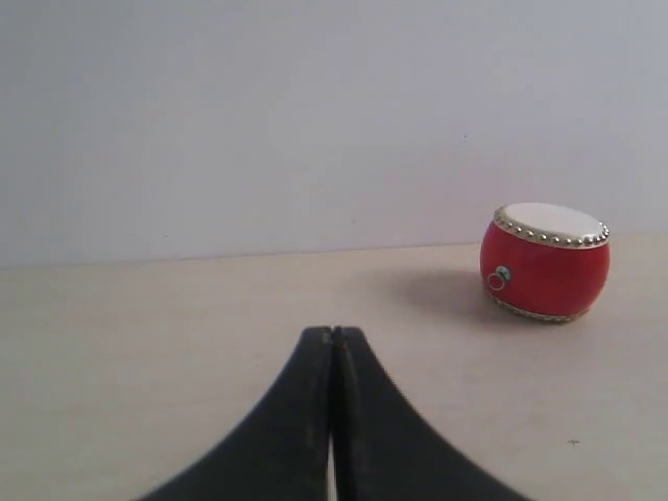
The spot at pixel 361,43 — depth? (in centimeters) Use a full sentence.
The z-distance from the camera to the spot at pixel 361,43 is 61.3cm.
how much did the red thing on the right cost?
can't tell from the photo
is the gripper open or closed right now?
it looks closed, with the two dark fingers almost touching.
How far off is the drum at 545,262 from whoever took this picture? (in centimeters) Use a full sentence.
The z-distance from the camera to the drum at 545,262 is 53.5cm.
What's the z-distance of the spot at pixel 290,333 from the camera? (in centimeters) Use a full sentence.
The camera is separated from the spot at pixel 290,333 by 53.2cm.
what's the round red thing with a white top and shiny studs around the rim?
it's a drum.
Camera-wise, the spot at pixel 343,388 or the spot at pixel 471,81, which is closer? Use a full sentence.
Between the spot at pixel 343,388 and the spot at pixel 471,81, the lens is nearest to the spot at pixel 343,388.
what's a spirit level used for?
it's used to check whether a surface is perfectly horizontal or vertical.
